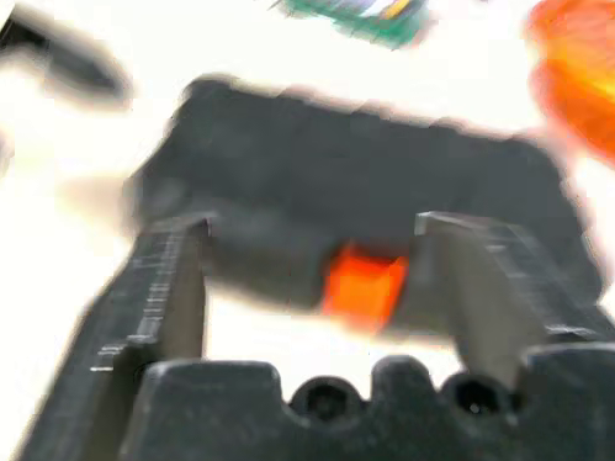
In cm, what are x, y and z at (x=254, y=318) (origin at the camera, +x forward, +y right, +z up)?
(23.3, -2.5, -4.2)

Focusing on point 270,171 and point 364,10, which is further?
point 364,10

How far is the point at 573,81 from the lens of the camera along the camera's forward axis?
0.38 metres

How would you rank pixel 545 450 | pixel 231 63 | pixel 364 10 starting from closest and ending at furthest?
pixel 545 450
pixel 231 63
pixel 364 10

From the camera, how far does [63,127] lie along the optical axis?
12.94 inches

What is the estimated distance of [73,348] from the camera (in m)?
0.07

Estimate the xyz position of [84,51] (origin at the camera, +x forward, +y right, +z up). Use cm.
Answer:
(22.7, -10.8, 8.7)

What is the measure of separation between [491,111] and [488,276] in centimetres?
39.8

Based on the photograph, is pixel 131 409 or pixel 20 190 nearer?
pixel 131 409

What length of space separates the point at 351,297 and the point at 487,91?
331 mm

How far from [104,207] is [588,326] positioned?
0.884ft

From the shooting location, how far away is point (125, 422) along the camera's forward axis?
0.07m

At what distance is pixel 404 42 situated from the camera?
50.9 centimetres

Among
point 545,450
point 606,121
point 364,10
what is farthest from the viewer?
point 364,10

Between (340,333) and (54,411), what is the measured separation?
17.9 centimetres

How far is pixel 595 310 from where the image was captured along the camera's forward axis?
0.239 ft

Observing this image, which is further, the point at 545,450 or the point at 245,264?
the point at 245,264

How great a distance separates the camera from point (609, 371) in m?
0.06

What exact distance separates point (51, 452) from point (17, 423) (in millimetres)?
174

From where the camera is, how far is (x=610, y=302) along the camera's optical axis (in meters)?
0.31

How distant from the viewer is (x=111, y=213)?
0.28 m

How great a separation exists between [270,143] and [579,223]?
180mm

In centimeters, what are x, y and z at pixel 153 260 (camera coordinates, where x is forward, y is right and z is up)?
(8.0, -2.6, -0.5)
